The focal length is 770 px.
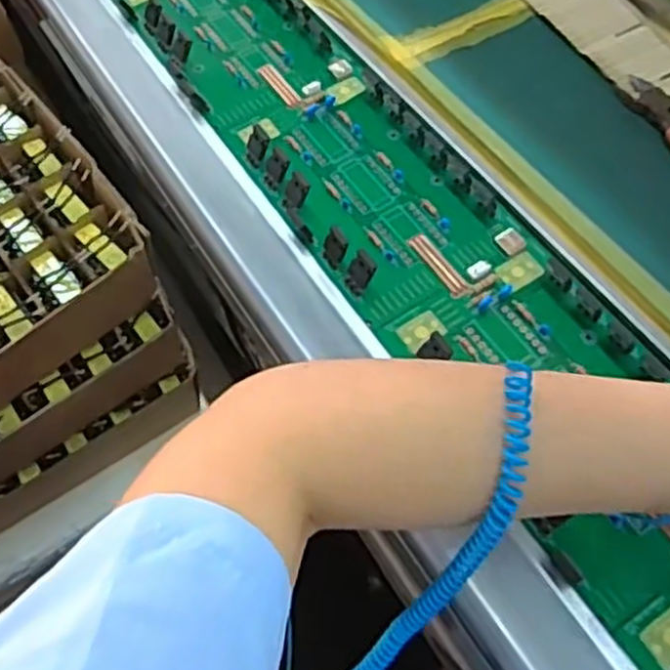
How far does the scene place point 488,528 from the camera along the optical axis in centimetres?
31.3

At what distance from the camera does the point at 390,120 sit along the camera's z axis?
52.8 cm

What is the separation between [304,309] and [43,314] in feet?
0.55

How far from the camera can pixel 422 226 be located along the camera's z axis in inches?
19.16

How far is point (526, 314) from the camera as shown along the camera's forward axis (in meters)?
0.46

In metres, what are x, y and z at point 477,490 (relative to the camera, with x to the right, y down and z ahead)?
(0.051, 0.055, 0.306)

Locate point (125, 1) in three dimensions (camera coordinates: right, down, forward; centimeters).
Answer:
(-16.3, -25.9, 55.6)

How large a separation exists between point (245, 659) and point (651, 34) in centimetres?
51.7

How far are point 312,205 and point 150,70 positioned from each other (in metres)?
0.16

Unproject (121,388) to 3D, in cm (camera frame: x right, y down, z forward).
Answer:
(-16.5, 3.9, 59.8)

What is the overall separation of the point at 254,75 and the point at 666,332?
31.6 cm

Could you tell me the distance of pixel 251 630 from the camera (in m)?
0.24

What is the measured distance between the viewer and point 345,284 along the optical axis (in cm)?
46.3

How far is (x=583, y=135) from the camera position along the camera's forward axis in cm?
51.6

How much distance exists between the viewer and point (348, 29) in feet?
1.77

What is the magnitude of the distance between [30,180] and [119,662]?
40.4 cm

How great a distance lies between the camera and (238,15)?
571 mm
